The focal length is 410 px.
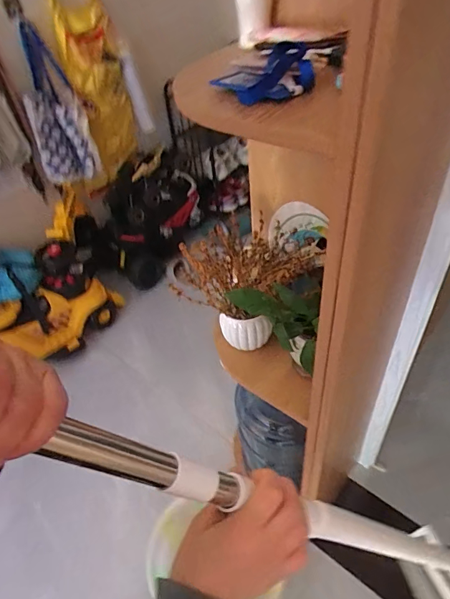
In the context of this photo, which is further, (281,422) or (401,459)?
(401,459)

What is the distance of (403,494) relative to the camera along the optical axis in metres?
1.209

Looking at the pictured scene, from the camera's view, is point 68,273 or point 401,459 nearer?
point 401,459

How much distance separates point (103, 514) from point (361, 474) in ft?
2.564

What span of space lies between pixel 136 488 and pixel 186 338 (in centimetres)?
74.6

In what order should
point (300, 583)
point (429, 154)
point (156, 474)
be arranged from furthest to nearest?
point (300, 583)
point (429, 154)
point (156, 474)

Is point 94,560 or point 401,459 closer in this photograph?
point 94,560

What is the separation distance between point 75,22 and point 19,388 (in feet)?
5.292

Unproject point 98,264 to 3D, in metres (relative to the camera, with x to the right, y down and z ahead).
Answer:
(-0.601, -0.165, 1.948)

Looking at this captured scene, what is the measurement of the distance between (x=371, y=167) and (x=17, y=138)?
1388mm

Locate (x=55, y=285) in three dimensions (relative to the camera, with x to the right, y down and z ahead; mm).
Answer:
(-654, -54, 1579)

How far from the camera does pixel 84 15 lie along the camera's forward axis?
4.562ft

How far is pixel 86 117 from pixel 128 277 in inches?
28.60

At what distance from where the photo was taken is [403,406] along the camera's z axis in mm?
1359

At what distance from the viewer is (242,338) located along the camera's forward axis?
84.2 centimetres

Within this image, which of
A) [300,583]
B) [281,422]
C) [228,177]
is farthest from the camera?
[228,177]

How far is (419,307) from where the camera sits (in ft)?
2.659

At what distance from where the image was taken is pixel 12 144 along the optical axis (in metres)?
1.379

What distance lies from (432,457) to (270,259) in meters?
0.915

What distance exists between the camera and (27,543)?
1.131 meters

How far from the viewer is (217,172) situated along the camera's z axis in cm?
215.9

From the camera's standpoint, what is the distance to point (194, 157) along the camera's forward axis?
6.925 ft

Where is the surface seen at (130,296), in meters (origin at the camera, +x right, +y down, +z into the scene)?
(-0.460, -0.017, 1.989)
